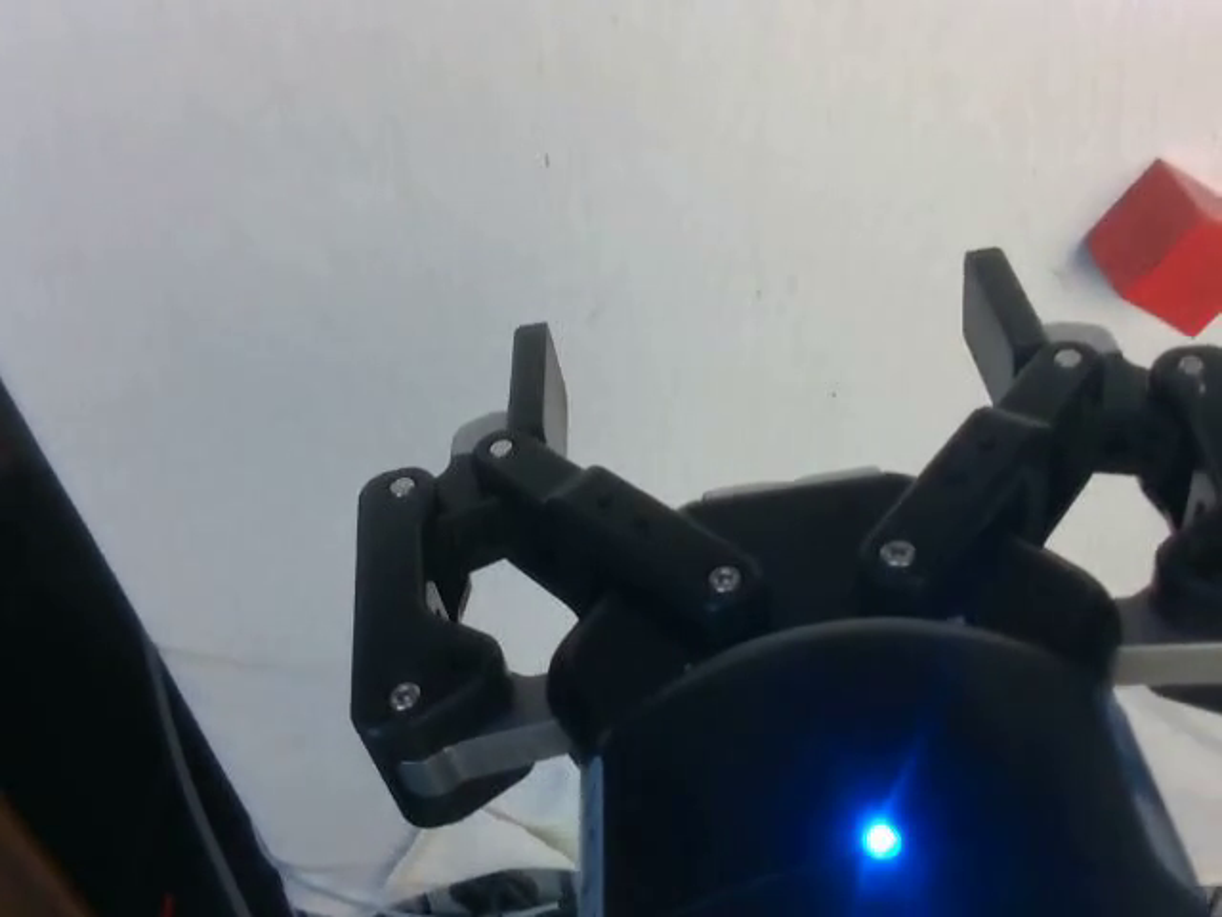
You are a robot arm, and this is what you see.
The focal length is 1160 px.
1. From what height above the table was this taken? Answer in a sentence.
The camera is at 48.2 cm.
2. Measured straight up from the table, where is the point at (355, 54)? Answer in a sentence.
It's 0.0 cm up.
